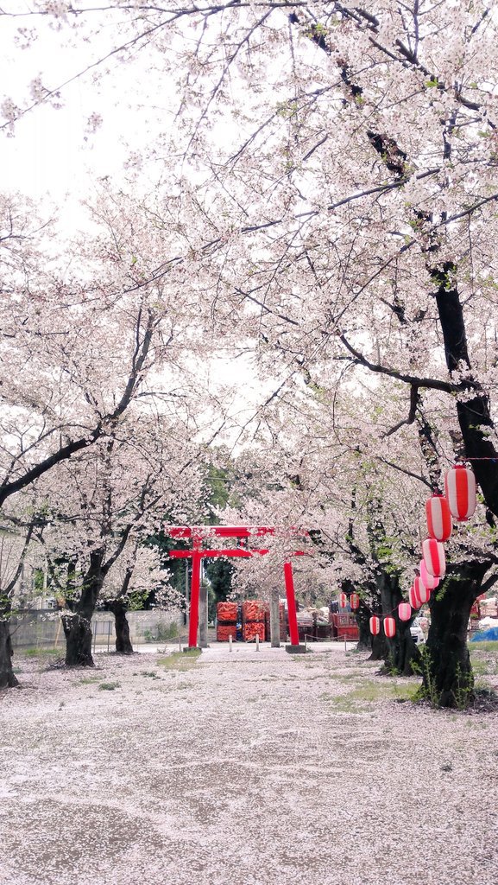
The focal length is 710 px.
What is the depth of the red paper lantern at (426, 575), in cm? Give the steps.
Edges: (419, 563), (438, 586)
True size ≈ 36.4 cm
Apparent size = √((438 - 419)² + (586 - 563)²) = 30 px
Depth = focal length · true size / apparent size = 710 · 36.4 / 30 = 861.5 cm
